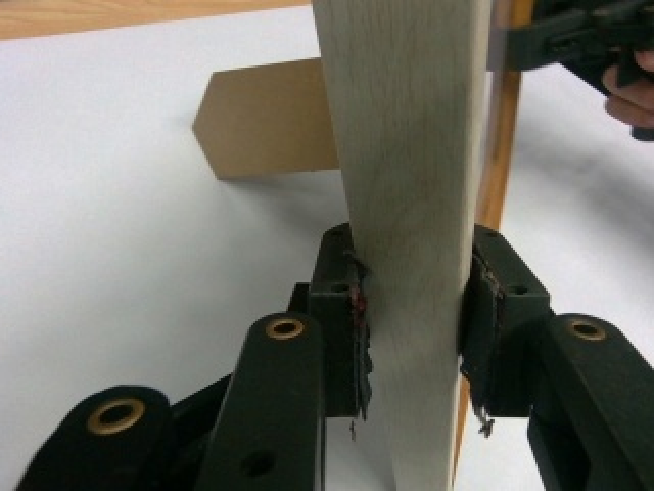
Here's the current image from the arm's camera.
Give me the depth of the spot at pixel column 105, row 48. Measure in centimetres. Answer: Maybe 32.5 cm.
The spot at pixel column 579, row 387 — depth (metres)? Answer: The camera is 0.057 m from the spot at pixel column 579, row 387.
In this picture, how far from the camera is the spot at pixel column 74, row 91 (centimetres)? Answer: Maybe 29.1 cm.
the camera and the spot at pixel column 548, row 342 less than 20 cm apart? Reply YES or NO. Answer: YES
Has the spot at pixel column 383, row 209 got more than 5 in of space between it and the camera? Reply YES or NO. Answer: NO
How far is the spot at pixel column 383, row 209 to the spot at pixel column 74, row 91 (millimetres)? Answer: roughly 284 mm
